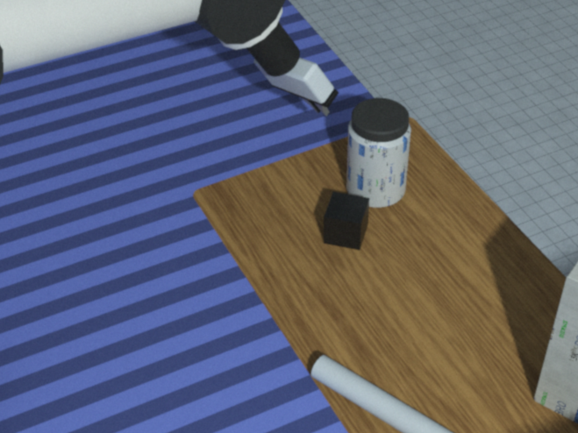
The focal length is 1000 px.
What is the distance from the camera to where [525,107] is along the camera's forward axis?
2384 mm

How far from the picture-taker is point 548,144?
228.8cm

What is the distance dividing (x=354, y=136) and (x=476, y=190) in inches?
7.05

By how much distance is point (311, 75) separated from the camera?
1065 mm

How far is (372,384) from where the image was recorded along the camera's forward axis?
3.184ft

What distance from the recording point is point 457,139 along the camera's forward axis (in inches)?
90.68

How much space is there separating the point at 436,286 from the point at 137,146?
42.3cm

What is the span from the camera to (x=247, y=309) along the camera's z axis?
3.506 feet

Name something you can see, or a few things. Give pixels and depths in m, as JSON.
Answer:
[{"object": "block", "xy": [346, 220], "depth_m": 1.101}, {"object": "jar", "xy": [378, 151], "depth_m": 1.107}]

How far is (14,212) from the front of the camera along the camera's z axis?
1.180m

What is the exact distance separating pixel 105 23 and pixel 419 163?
501mm

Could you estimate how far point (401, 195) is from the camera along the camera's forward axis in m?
1.174

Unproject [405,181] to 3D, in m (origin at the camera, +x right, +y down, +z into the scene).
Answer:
(0.136, -0.041, 1.169)

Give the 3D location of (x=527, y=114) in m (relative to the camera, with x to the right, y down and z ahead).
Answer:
(0.565, -0.242, 2.365)

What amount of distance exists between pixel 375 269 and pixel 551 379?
0.243 m
